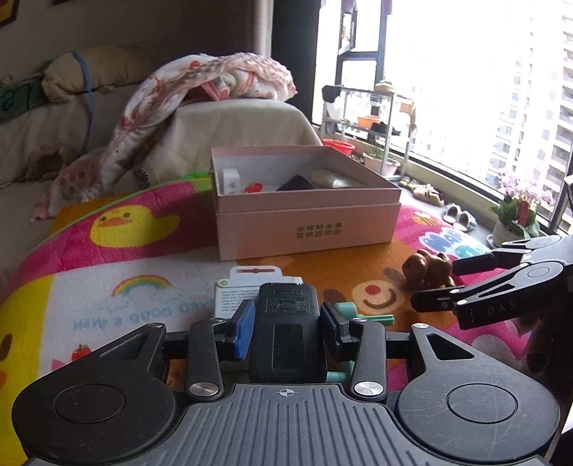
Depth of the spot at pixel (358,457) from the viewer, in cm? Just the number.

3.9

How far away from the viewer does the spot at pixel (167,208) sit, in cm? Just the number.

36.0

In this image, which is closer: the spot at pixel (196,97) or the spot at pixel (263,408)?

spot at pixel (263,408)

